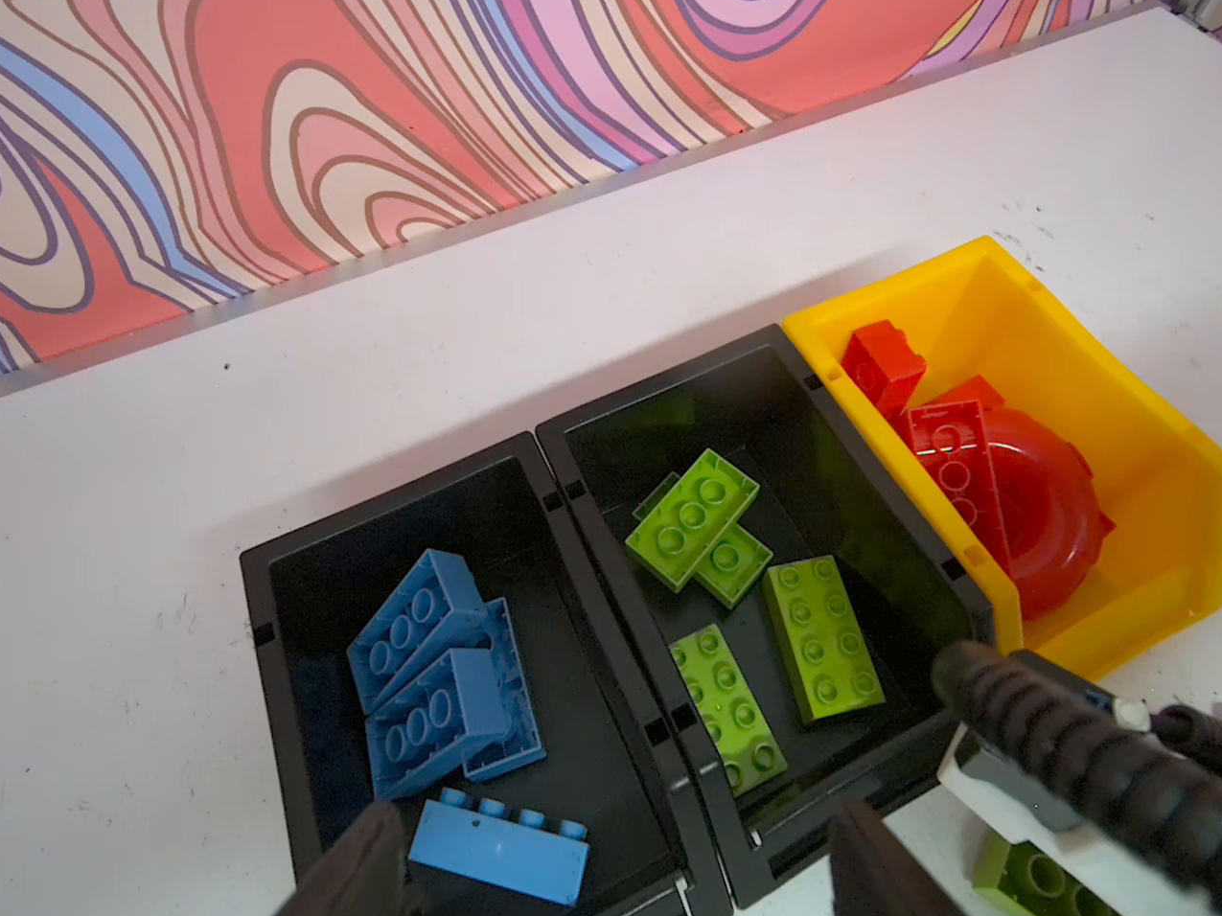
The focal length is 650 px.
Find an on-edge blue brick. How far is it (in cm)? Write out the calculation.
Pixel: (472, 844)
Endpoints: (418, 822), (584, 867)
Apparent size = √((584 − 418)² + (867 − 822)²) = 172 px
Real size ≈ 6.3 cm
Distance from the camera = focal length × real size / apparent size = 650 × 6.3 / 172 = 23.8 cm
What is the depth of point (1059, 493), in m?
0.290
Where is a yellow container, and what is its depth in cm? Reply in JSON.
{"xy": [984, 322], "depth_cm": 32.5}
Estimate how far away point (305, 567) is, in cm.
25.2
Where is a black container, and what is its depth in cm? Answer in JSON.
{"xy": [741, 401], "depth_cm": 31.2}
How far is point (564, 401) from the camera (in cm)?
37.5
